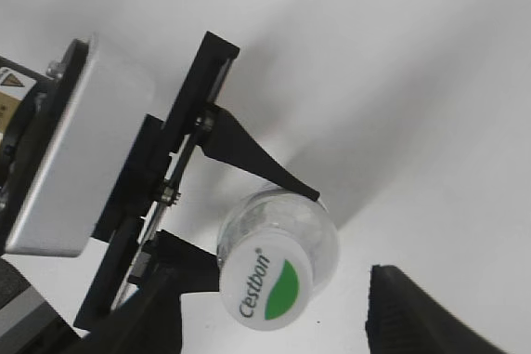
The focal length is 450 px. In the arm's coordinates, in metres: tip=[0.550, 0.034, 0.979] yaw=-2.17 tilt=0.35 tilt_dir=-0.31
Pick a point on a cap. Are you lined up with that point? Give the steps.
Cap: at (265, 283)
Going straight down, the gripper lands at: (283, 275)
Offset right in the picture ≈ -0.006 m
Offset up in the picture ≈ -0.003 m
Picture right, in the arm's axes = (cos(yaw), sin(yaw)) = (cos(-2.17), sin(-2.17)) = (-0.564, -0.826)
Picture up, in the arm's axes = (-sin(yaw), cos(yaw)) = (0.826, -0.564)
Move = offset right × picture right + offset up × picture up = -0.006 × (-0.564, -0.826) + (-0.003) × (0.826, -0.564) = (0.001, 0.007) m
Goal = tip + move = (0.550, 0.034) + (0.001, 0.007) = (0.551, 0.041) m
Length of the move = √(0.001² + 0.007²) = 0.007 m
Lined up (within 0.02 m)? 0.007 < 0.02, so yes
